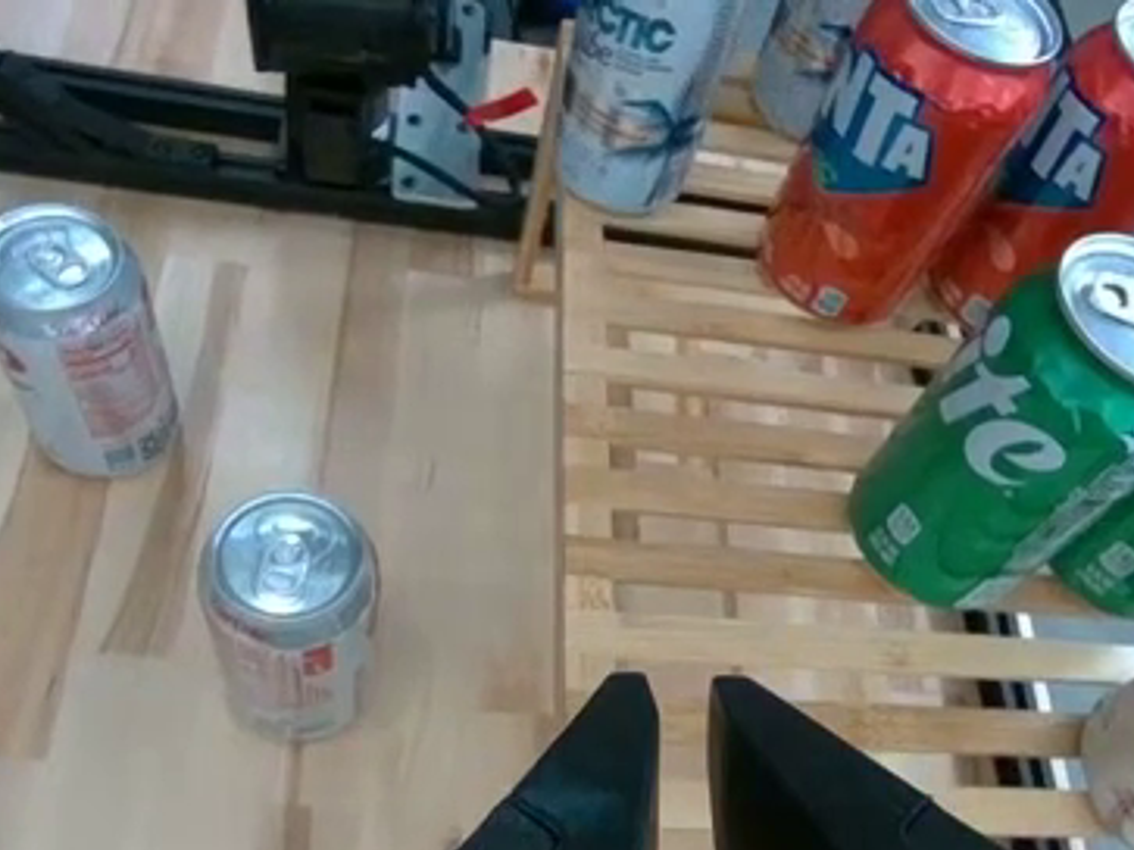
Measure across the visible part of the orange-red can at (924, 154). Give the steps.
Actual size: about 6.1 cm
Endpoints: (829, 94), (982, 191)
Size in pixels = sqrt((982 - 829)^2 + (191 - 94)^2) = 181 px
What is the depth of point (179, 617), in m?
0.465
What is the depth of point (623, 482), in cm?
35.0
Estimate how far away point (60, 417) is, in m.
0.439
